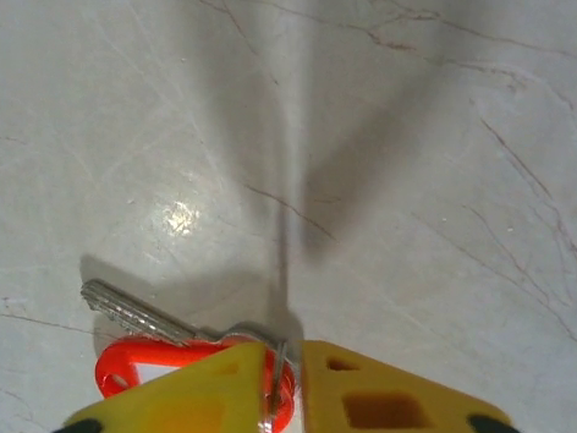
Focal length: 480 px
### Less than 4 cm between the lens and the desk near (439, 77)?
A: No B: Yes
A

### As seen in the photo, which lies farther from the camera: the key near (139, 314) or the point at (214, 86)?
A: the point at (214, 86) B: the key near (139, 314)
B

### How far away from the viewer does the point at (385, 151) sit?
A: 2.5 cm B: 15.9 cm C: 4.6 cm D: 8.5 cm
D

### Estimate, in the real 3D scene, the distance from the key near (139, 314) to the desk near (439, 77).
A: 8.0 cm B: 4.4 cm
A

### How far is the point at (187, 223) from where the picture was taken?
A: 9.8 cm B: 6.4 cm C: 4.1 cm
A

### How far away from the viewer does the point at (73, 346) sit?
A: 7.1 cm B: 11.7 cm
B

### does the point at (86, 212) sit further than 4.9 cm away from the lens
A: No B: Yes
B

### How far is the point at (367, 317) from where the picture was taken?
A: 9.8 cm B: 6.0 cm C: 3.6 cm
A

